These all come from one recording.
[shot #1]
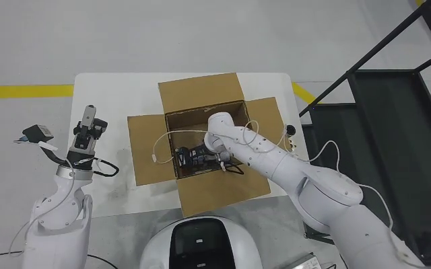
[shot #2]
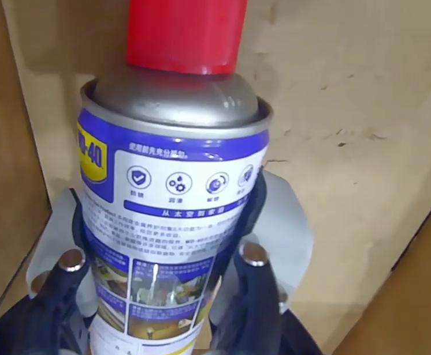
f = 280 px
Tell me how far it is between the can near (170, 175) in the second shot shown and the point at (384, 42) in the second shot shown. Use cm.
The distance separating the can near (170, 175) in the second shot shown and the point at (384, 42) in the second shot shown is roughly 10.7 centimeters.

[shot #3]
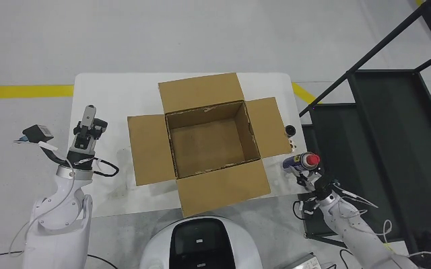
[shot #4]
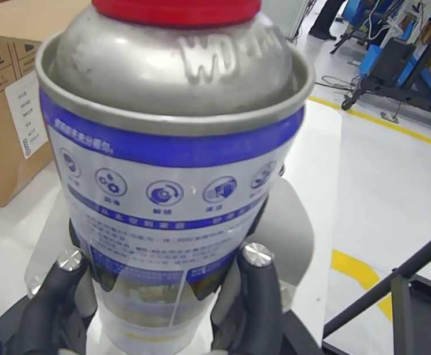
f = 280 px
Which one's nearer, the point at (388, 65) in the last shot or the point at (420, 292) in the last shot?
Of the point at (388, 65) in the last shot and the point at (420, 292) in the last shot, the lower depth value goes to the point at (420, 292) in the last shot.

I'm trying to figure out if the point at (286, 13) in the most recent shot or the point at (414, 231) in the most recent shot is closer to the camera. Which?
In the depth comparison of the point at (286, 13) in the most recent shot and the point at (414, 231) in the most recent shot, the closer one is the point at (414, 231) in the most recent shot.

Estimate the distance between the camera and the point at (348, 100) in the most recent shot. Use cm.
Along the camera's viewing axis, the point at (348, 100) in the most recent shot is 219.1 centimeters out.

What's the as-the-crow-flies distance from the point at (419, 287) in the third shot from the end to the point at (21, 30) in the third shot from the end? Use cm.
The point at (21, 30) in the third shot from the end lies at a distance from the point at (419, 287) in the third shot from the end of about 24.9 centimeters.

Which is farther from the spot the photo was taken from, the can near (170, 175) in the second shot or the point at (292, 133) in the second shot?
Between the can near (170, 175) in the second shot and the point at (292, 133) in the second shot, the object deeper in the scene is the point at (292, 133) in the second shot.

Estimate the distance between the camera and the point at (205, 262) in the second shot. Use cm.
The picture puts the point at (205, 262) in the second shot at a depth of 9.6 centimeters.

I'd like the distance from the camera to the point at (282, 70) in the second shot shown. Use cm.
The range from the camera to the point at (282, 70) in the second shot shown is 12.4 centimeters.

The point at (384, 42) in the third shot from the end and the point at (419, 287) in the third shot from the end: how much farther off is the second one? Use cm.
Seen from the camera, the point at (419, 287) in the third shot from the end lies further off than the point at (384, 42) in the third shot from the end by about 5.4 centimeters.

